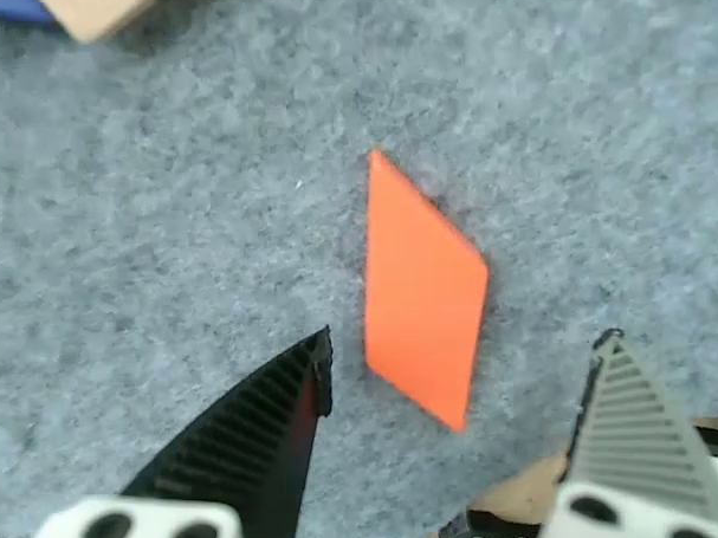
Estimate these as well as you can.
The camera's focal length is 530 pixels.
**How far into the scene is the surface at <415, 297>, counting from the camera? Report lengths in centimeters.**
11.2cm

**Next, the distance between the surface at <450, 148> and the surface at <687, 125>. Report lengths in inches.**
1.9in

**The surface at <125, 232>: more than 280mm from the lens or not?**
No

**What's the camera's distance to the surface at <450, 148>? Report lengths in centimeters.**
10.7cm

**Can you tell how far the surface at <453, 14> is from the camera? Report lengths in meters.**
0.096m

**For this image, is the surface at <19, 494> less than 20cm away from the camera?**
Yes

